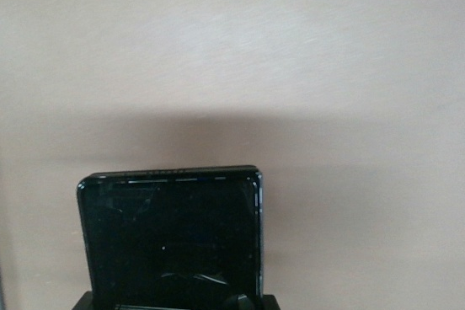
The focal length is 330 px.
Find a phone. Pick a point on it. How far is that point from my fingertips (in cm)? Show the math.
Where the fingertips would meet: pixel (182, 306), depth ~ 16.4 cm
Phone: pixel (173, 237), depth ~ 12.6 cm
Forward = object depth - fingertip depth = 12.6 - 16.4 = -3.8 cm
Right of the fingertips ~ -0.1 cm
Down from the fingertips ~ -4.1 cm
Straight-line distance = sqrt(forward**2 + right**2 + down**2) = sqrt((-3.8)**2 + (-0.1)**2 + (-4.1)**2) = 5.6 cm
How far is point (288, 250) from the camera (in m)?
0.200
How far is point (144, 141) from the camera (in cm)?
19.0
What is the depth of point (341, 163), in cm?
18.3
